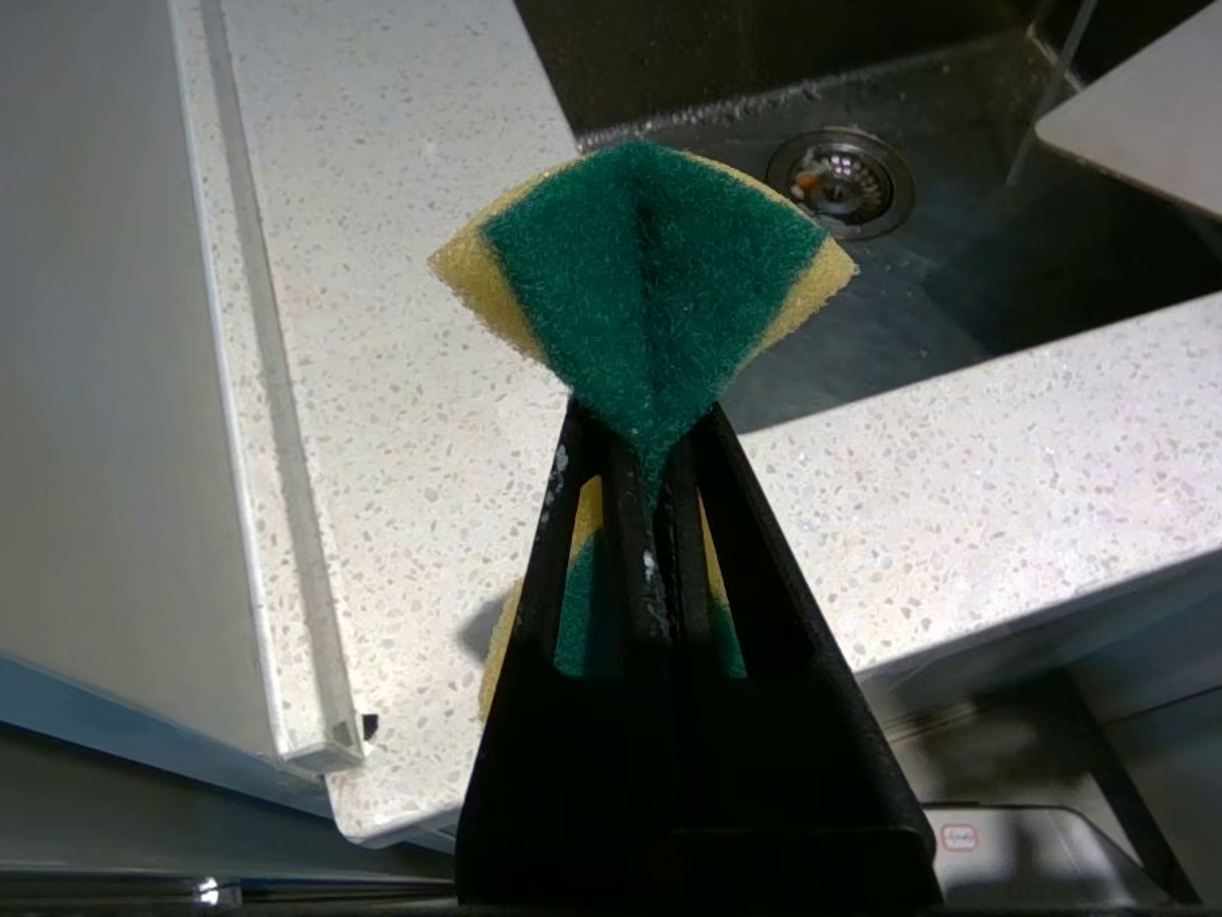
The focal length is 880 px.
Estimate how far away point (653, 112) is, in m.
0.724
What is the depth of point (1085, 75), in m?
0.744
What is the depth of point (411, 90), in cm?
45.1
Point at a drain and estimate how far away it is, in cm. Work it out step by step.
Pixel: (835, 169)
Endpoints: (795, 136), (900, 222)
Span in pixels = √((900 - 795)² + (222 - 136)²) = 136 px
True span ≈ 11.5 cm
Depth = focal length × true span / span in pixels = 880 × 11.5 / 136 = 74.4 cm
